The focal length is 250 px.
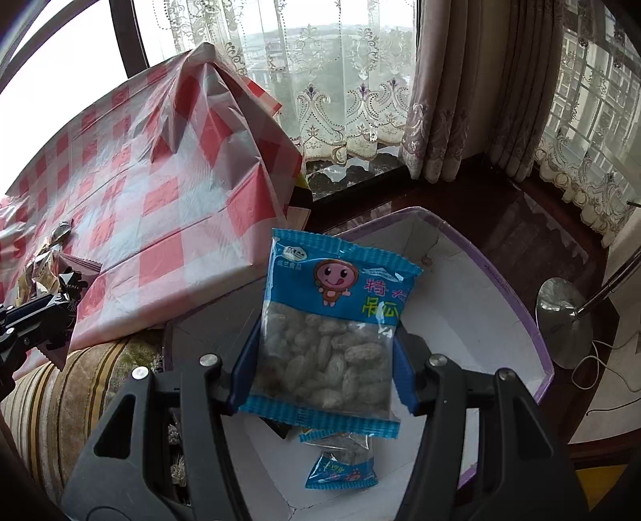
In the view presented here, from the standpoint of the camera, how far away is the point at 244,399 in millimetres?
76

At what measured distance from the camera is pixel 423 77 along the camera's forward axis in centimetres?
68.1

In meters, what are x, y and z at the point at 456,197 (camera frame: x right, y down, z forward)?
(0.689, -0.270, 1.140)

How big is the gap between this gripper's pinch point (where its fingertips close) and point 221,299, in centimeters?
13.1

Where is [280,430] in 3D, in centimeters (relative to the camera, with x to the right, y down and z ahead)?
(-4.8, 19.7, 21.3)

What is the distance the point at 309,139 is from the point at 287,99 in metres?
0.247

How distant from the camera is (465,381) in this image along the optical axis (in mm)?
63

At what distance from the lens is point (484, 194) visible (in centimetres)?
117.4

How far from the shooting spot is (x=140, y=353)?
158 mm

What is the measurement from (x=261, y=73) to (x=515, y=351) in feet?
2.798

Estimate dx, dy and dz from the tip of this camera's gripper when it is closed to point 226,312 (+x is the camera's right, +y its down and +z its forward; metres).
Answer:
(-0.103, 0.029, 0.107)

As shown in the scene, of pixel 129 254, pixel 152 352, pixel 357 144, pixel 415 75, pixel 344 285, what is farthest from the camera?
pixel 357 144

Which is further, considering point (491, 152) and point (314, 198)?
point (491, 152)

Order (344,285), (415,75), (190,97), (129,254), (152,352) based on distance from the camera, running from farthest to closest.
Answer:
(415,75)
(190,97)
(129,254)
(152,352)
(344,285)

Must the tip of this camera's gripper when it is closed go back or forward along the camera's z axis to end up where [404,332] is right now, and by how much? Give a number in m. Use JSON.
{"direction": "back", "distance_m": 0.029}

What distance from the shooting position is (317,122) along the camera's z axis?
0.883 meters

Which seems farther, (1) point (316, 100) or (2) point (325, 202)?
(2) point (325, 202)

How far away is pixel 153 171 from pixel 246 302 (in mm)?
263

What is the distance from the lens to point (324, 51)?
2.128ft

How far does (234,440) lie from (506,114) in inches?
61.90

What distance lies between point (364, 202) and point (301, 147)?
389mm

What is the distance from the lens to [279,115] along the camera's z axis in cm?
76.3

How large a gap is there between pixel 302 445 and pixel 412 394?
8.67 inches

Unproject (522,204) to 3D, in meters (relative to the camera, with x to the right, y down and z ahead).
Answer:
(1.236, -0.283, 1.160)

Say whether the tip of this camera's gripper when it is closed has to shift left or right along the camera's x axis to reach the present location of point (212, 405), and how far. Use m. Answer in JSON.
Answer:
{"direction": "left", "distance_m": 0.035}

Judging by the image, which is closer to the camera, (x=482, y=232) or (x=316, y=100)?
(x=316, y=100)

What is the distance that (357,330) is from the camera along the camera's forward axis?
0.107 metres
